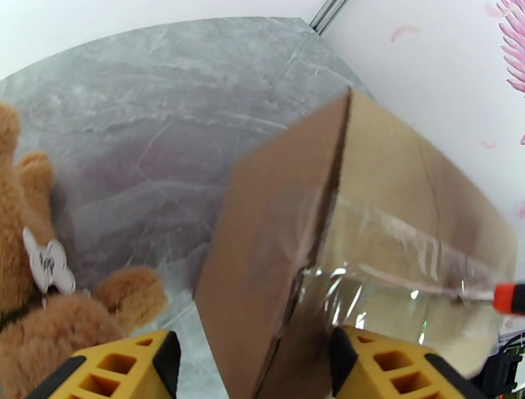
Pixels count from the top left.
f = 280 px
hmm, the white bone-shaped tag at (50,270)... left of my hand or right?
left
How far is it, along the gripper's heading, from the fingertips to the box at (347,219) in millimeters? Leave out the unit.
20
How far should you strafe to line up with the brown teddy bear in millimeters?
105 to the left
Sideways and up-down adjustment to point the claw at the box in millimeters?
28 to the right; 38 up
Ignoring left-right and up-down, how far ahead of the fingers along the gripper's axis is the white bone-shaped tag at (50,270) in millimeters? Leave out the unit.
34
